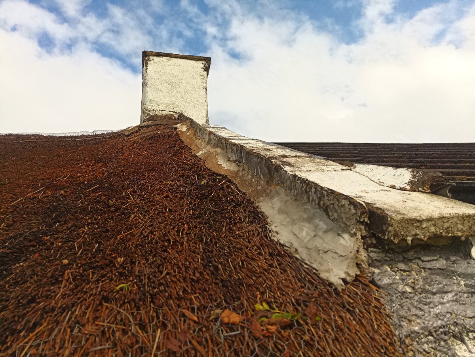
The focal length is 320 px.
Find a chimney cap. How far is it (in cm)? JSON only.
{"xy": [177, 56], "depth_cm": 384.6}
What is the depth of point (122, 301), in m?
1.274
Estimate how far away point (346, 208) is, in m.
1.455
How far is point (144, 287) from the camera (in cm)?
130.3
